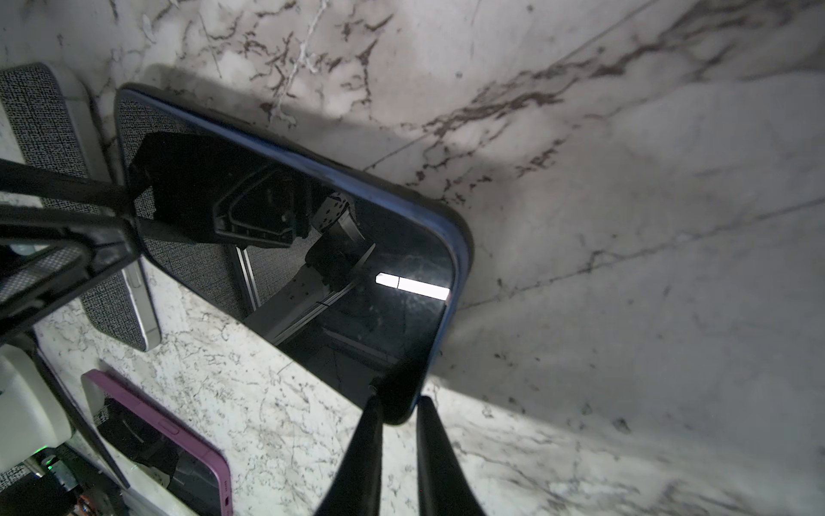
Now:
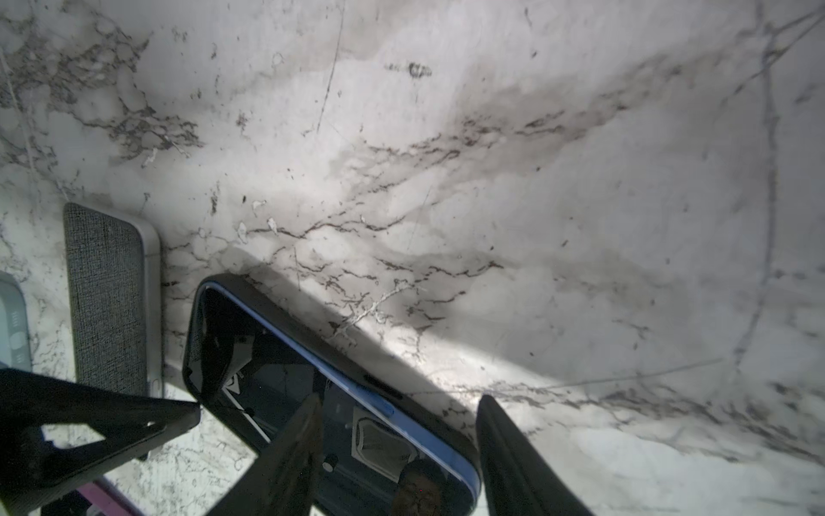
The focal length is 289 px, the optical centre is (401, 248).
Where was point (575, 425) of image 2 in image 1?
[617, 108]
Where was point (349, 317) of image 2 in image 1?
[280, 86]
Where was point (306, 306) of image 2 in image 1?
[233, 97]
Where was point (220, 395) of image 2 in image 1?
moved
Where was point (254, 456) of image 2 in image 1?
[235, 318]
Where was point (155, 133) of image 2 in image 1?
out of view
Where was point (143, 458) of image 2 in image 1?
[152, 354]
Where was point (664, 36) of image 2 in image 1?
out of view
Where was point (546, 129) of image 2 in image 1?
out of view
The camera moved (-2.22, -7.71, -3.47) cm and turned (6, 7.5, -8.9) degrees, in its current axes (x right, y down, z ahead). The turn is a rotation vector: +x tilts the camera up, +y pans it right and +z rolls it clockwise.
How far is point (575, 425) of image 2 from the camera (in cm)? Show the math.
Same point in image 1: (617, 108)
Lens distortion: small, but non-square pixels can throw off triangulation
Depth by eye ≈ 10.8 cm
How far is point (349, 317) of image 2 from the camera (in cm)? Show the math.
Same point in image 1: (280, 86)
Lens distortion: small, but non-square pixels can throw off triangulation
Depth by eye ≈ 13.1 cm
